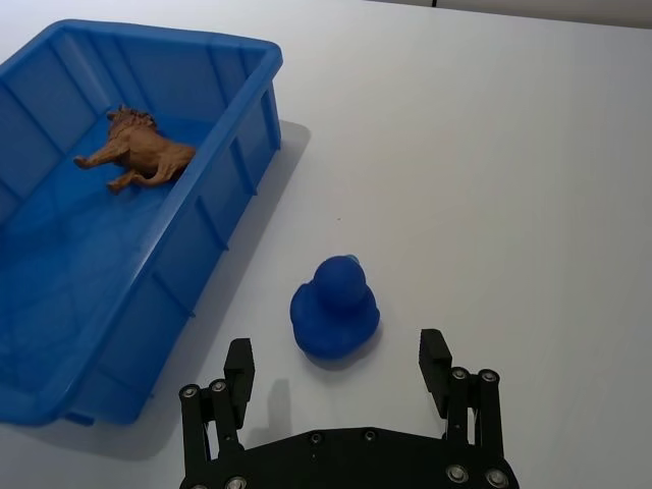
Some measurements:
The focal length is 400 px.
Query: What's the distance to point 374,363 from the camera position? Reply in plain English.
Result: Seen from the camera, point 374,363 lies at a depth of 8.3 inches.
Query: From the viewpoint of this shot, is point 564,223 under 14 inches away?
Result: Yes
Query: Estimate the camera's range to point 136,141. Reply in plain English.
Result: Point 136,141 lies at roughly 10.7 inches from the camera.
